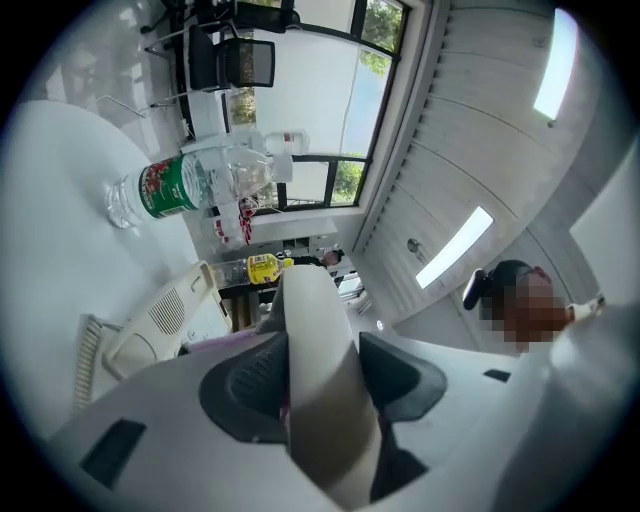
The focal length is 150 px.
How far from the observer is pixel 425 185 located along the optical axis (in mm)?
1788

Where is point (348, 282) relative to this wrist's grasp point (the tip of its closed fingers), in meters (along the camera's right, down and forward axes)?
(1.110, 0.989, 5.983)

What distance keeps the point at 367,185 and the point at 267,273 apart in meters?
2.85

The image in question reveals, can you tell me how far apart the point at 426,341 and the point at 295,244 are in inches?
111.20

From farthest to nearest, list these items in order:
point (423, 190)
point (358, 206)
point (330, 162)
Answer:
point (358, 206), point (330, 162), point (423, 190)

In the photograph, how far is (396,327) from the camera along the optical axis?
2653mm

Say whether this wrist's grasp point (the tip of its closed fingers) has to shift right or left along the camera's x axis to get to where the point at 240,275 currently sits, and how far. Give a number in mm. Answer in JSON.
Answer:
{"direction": "left", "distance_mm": 180}

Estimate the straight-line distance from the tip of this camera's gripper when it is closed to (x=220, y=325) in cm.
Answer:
27.9

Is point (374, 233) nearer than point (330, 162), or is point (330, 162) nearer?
point (330, 162)

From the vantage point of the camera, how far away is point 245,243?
192.3cm

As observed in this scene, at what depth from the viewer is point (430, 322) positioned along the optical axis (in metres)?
2.03

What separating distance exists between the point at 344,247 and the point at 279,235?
1838 millimetres

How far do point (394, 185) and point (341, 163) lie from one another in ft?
3.31

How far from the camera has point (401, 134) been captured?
167.0cm

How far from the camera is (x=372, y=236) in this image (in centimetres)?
328.6

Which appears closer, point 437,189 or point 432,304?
point 437,189

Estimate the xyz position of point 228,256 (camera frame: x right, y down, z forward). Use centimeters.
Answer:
(-140.8, -1.4, 206.1)

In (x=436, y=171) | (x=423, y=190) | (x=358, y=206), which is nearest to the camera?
(x=436, y=171)

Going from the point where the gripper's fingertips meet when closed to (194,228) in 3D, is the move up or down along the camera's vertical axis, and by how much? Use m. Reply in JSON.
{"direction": "up", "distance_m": 0.368}

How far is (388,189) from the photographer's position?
7.989 ft

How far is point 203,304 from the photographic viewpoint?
21.8 cm

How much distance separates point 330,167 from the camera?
2252 mm

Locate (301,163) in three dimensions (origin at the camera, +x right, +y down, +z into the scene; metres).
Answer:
(-0.309, -1.459, 2.093)

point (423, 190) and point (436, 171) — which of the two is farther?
point (423, 190)

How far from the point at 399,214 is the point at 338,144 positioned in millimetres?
1547

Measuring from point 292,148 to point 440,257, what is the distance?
6.749 ft

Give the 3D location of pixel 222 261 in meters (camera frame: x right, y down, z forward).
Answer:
(-1.479, 0.061, 2.006)
